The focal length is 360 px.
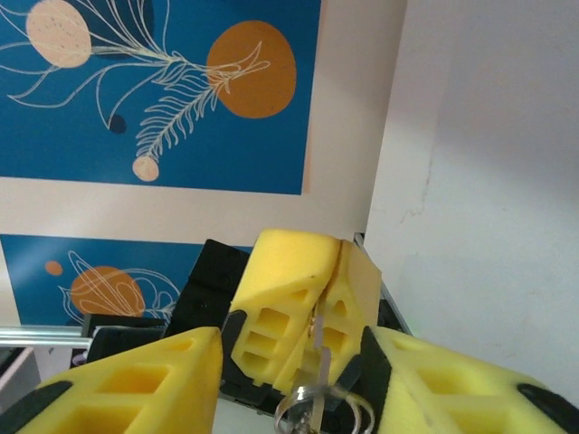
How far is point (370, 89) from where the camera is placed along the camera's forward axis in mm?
636

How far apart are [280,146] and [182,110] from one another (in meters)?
0.189

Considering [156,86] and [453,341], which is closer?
[453,341]

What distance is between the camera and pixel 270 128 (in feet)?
2.164

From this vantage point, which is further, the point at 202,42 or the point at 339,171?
the point at 339,171

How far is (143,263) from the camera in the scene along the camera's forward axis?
0.764 meters

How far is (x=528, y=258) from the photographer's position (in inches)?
10.82

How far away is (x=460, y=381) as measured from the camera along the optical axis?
70 millimetres

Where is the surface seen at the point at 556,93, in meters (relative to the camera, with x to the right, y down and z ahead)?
(0.197, -0.090, 0.257)

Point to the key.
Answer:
[323,362]

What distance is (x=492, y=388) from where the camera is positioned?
6.2 cm

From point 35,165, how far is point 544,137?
791 millimetres

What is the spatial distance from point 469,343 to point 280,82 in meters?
0.497

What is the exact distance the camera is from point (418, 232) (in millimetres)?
470

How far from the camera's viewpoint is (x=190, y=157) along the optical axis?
677mm

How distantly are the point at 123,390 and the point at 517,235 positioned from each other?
1.022 ft

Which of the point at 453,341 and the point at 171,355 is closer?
the point at 171,355

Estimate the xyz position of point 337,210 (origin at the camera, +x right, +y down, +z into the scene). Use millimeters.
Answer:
(102, -14, 727)
